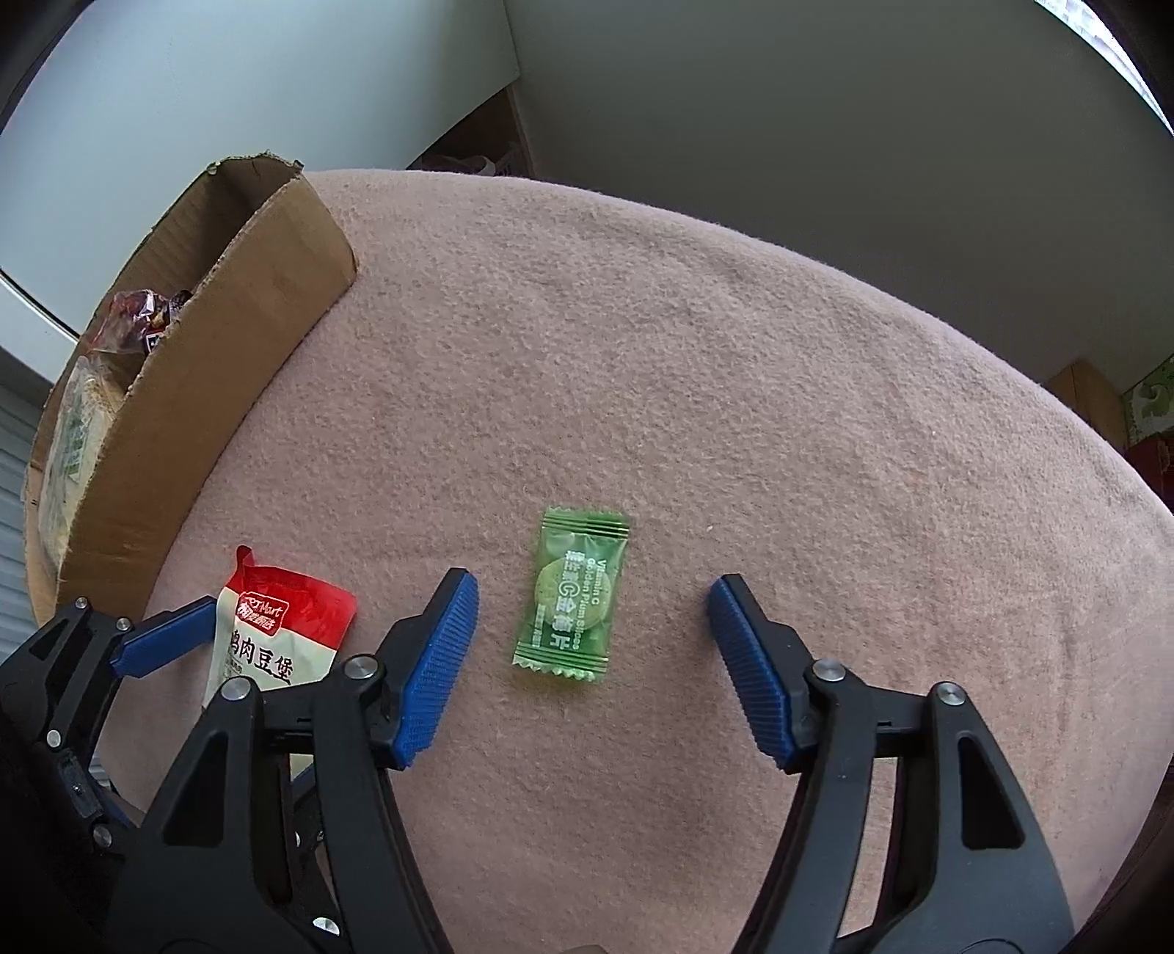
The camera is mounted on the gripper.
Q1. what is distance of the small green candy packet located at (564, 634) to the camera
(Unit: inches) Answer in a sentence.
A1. Measured from the camera, the small green candy packet located at (564, 634) is 4.3 in away.

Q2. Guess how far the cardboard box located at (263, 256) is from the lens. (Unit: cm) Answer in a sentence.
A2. Seen from the camera, the cardboard box located at (263, 256) lies at a depth of 12.1 cm.

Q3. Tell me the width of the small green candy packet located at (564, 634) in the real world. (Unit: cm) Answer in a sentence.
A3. The estimated width of the small green candy packet located at (564, 634) is 2.1 cm.

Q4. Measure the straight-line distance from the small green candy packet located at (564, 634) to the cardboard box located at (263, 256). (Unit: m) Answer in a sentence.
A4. The 3D distance between the small green candy packet located at (564, 634) and the cardboard box located at (263, 256) comes to 0.166 m.

